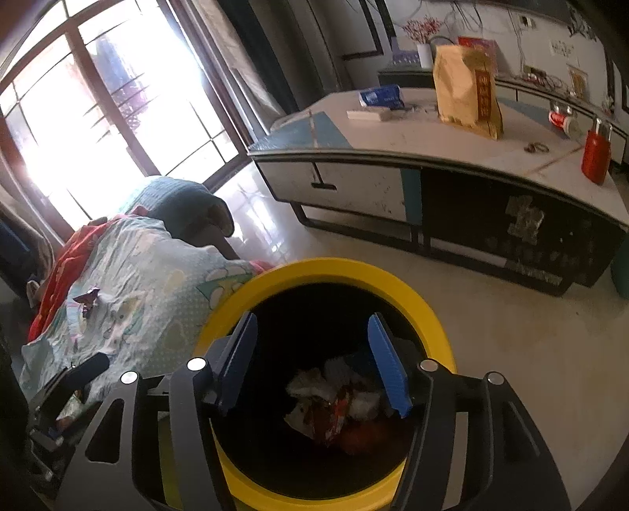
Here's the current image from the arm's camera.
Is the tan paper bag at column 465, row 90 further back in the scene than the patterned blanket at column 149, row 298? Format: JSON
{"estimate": true}
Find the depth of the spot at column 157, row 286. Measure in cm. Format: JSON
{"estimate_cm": 26.2}
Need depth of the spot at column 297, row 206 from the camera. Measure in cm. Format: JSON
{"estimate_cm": 107.7}
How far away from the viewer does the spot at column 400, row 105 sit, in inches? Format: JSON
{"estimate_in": 27.9}
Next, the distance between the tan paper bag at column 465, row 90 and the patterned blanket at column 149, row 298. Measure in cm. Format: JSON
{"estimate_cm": 78.0}
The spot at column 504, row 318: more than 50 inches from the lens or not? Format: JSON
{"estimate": false}
